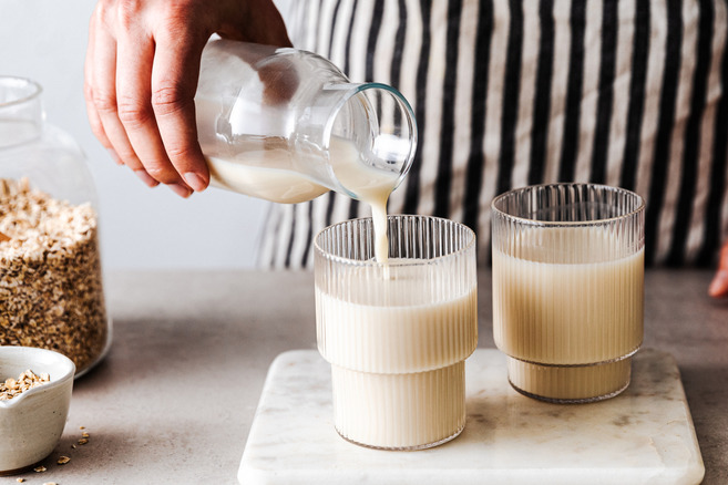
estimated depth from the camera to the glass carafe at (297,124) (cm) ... 71
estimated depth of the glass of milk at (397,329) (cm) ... 71
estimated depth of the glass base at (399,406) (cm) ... 73
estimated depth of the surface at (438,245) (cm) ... 76
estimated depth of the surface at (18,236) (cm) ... 80
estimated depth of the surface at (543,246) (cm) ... 76
